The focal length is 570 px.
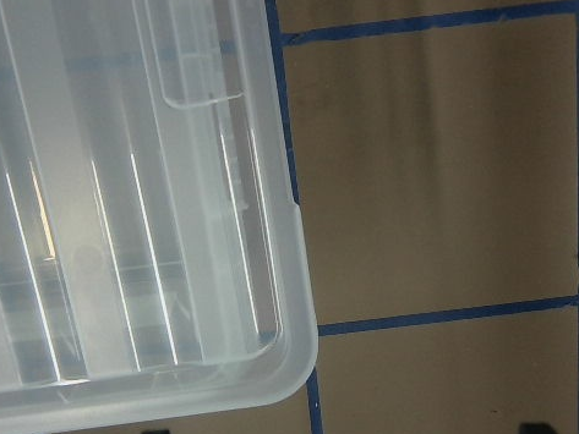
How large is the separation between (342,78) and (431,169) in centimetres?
10.3

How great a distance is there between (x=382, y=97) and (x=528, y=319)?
0.231 m

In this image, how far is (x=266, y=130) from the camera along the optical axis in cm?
30.1

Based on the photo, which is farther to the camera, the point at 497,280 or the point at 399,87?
the point at 497,280

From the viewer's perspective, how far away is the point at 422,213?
47.1 centimetres

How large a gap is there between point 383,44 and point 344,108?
5.7 cm

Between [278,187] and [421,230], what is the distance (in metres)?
0.206

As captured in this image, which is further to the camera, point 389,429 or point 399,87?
point 389,429

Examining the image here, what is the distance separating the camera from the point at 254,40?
0.958 feet

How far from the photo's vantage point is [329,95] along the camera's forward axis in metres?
0.452

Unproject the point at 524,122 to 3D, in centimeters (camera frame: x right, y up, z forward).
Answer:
(18.9, 7.6, 45.7)

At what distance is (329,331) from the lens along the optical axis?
19.32 inches

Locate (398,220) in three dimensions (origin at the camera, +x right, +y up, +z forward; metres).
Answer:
(0.090, -0.003, 0.472)

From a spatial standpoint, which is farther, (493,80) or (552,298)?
(552,298)

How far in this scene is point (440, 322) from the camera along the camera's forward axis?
19.25 inches

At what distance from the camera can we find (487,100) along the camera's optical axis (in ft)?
1.489

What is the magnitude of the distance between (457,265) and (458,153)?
0.312ft

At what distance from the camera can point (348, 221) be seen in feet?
1.547

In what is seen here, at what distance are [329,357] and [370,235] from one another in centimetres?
11.5

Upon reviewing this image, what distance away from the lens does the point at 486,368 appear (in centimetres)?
49.7

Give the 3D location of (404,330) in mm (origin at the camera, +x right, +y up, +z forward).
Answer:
(100, -99, 490)
